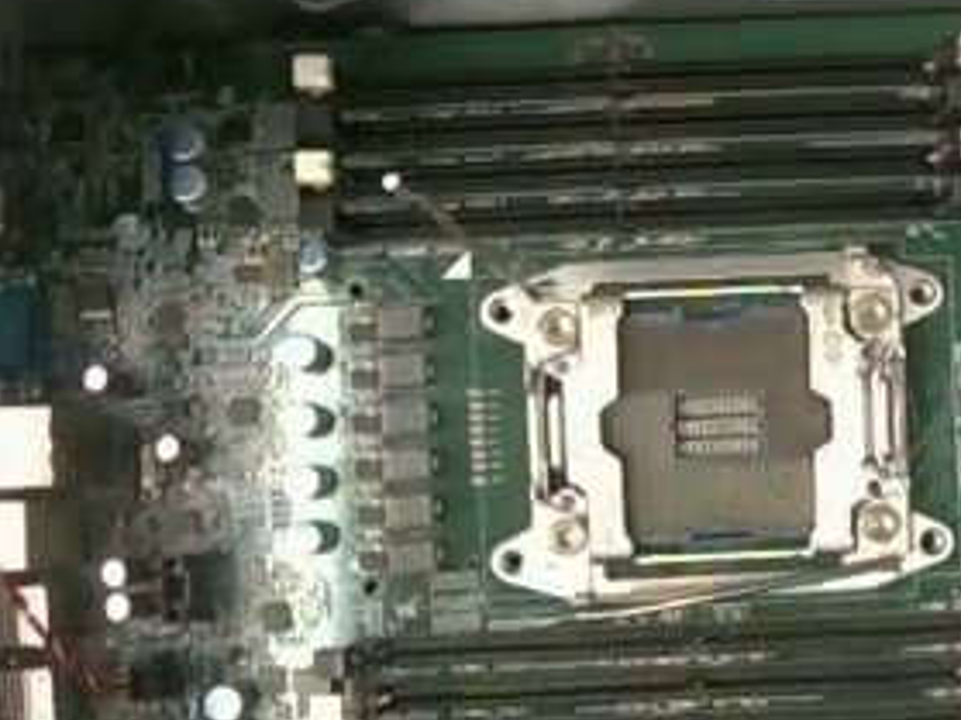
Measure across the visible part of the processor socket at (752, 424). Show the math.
True size ~ 8.3 cm
Edges: (532, 436), (903, 416)
Size in the image = sqrt((903 - 532)**2 + (436 - 416)**2) = 372 px
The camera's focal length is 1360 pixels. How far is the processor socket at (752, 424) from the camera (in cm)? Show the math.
Depth = focal length * true size / size in the image = 1360 * 8.3 / 372 = 30.3 cm
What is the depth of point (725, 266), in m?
0.30
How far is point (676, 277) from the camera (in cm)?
30.5
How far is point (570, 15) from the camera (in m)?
0.31
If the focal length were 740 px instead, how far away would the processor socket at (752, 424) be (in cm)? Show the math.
Depth = focal length * true size / size in the image = 740 * 8.3 / 372 = 16.5 cm
